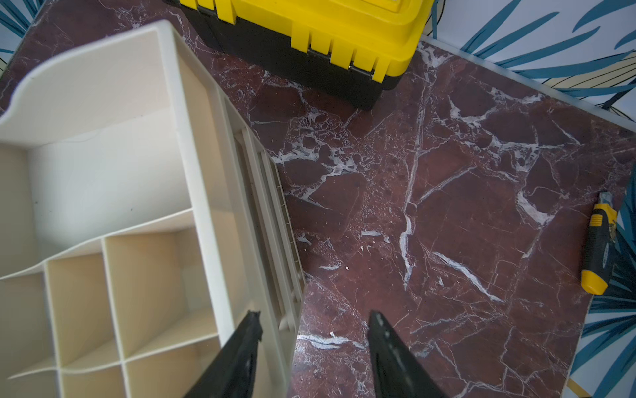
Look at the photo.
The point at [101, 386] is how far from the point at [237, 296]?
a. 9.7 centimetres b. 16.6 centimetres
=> a.
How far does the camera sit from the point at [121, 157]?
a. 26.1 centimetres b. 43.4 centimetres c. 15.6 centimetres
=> c.
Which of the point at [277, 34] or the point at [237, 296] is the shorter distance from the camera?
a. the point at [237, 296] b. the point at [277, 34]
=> a.
